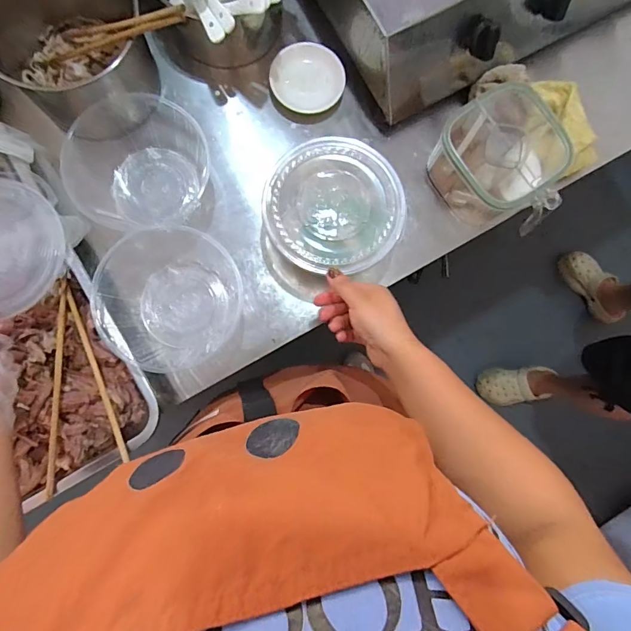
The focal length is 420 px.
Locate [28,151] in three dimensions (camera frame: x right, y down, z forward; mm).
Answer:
(-339, -194, 500)

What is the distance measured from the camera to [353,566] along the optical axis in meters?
0.175

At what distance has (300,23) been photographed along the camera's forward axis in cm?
59.8

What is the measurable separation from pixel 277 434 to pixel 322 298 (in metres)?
0.250

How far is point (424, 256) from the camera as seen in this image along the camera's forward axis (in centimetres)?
57.0

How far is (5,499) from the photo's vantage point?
1.159 feet

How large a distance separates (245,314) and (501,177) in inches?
15.24

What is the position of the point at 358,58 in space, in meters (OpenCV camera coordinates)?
(0.056, -0.334, 0.551)

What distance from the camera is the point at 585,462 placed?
1.302 metres

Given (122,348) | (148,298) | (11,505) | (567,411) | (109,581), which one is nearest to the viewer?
(109,581)

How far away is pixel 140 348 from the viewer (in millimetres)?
520

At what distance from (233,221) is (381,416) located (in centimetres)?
39.0

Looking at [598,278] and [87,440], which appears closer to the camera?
[87,440]

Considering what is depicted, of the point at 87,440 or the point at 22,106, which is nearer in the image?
the point at 87,440

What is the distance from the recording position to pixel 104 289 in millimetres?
525

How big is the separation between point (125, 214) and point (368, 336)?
1.184 feet

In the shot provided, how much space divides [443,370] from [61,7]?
0.683 m

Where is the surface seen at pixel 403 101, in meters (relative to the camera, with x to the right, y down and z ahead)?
(0.121, -0.295, 0.583)

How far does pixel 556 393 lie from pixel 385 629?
4.214 ft

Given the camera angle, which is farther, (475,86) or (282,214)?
(475,86)

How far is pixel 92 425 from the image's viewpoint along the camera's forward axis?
51.5 centimetres

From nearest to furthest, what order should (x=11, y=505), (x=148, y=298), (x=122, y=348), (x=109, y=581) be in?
1. (x=109, y=581)
2. (x=11, y=505)
3. (x=122, y=348)
4. (x=148, y=298)

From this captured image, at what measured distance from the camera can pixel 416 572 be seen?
175mm
